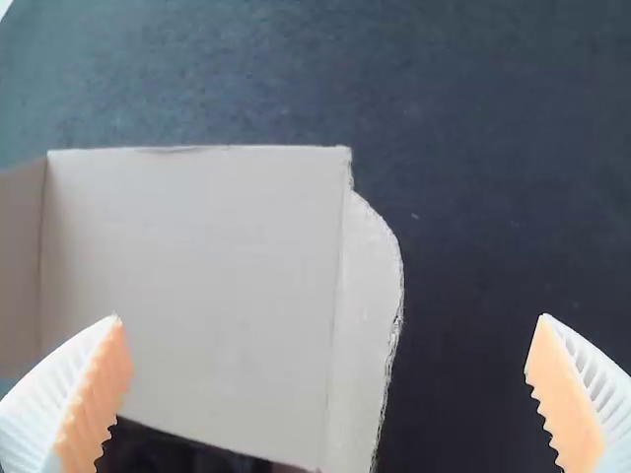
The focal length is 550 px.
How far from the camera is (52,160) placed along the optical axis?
24.1cm

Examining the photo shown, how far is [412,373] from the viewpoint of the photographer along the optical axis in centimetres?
29.5

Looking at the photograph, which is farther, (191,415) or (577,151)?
(577,151)

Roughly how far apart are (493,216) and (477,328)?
0.225 ft

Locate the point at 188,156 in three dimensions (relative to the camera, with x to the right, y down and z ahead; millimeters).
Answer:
(-56, -39, 220)

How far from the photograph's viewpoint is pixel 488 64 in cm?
34.7

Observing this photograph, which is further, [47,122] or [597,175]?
[47,122]

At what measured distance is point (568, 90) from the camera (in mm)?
324

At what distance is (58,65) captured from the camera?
48.5 centimetres

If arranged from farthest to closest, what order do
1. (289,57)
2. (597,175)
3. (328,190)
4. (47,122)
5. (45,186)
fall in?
(47,122)
(289,57)
(597,175)
(45,186)
(328,190)

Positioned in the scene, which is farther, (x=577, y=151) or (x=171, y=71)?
(x=171, y=71)

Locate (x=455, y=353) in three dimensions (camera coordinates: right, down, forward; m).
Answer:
(0.074, 0.059, 0.292)

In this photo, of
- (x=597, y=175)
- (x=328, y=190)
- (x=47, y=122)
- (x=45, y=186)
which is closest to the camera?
(x=328, y=190)

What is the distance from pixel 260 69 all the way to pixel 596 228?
270 mm

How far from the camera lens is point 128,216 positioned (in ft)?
0.743

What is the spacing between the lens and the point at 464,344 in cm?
29.2

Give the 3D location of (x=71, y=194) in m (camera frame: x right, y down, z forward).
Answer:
(-0.122, -0.026, 0.236)

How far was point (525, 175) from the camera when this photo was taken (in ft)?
1.029

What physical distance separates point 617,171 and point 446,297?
142mm

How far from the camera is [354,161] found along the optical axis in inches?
13.72

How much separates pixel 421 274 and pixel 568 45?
0.681 ft

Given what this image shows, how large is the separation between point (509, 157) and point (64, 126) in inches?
15.15

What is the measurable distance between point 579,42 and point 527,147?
10.9 cm
